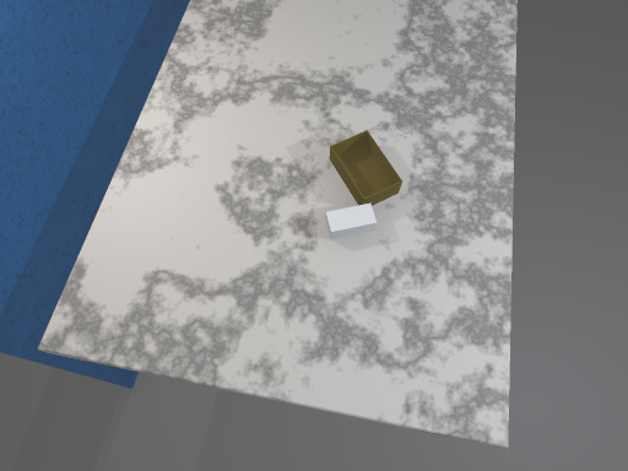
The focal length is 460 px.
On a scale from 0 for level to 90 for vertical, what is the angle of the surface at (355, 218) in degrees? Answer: 1 degree
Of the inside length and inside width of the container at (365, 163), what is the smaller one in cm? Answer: 6.7 cm
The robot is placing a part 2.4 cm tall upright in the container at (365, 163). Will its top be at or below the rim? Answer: yep
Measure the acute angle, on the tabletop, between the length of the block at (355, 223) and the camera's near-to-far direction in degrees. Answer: 77 degrees
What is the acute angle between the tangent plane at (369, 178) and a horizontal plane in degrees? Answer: 0 degrees
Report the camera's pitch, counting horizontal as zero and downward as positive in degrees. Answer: 66 degrees
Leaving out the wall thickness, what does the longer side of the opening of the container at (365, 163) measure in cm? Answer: 10.8 cm
